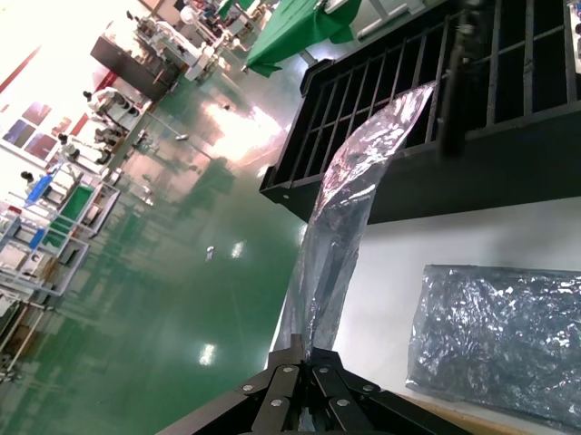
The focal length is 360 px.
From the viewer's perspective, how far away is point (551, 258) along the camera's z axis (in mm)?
411

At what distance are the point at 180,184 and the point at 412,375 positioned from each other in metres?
4.279

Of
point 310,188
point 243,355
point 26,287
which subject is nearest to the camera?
point 310,188

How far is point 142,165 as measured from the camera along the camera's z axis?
6.234m

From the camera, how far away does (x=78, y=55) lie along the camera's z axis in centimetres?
663.7

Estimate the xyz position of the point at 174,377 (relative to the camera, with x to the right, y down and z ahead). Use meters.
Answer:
(-0.778, 1.112, 2.430)

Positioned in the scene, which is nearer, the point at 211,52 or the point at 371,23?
the point at 371,23

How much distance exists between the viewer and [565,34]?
396 millimetres

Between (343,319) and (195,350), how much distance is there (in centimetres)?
213.8

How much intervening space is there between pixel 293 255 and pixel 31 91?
6.621 meters

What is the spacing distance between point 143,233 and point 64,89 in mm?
4113

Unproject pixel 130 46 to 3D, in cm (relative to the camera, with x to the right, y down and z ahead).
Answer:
(-303.8, -326.1, 679.2)

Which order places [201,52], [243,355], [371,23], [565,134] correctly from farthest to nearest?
[201,52]
[371,23]
[243,355]
[565,134]

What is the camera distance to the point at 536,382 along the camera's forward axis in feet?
1.148

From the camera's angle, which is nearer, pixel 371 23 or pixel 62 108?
pixel 371 23

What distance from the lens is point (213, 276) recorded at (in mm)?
2770

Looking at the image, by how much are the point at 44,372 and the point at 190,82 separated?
17.478 ft

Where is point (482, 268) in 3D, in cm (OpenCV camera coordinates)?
(24.2, 6.6, 44.1)

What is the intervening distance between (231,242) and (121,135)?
94.99 inches

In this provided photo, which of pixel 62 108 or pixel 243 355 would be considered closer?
pixel 243 355

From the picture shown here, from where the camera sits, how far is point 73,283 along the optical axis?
5.626 m

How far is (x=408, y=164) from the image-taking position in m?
0.463

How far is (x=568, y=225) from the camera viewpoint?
0.416 metres
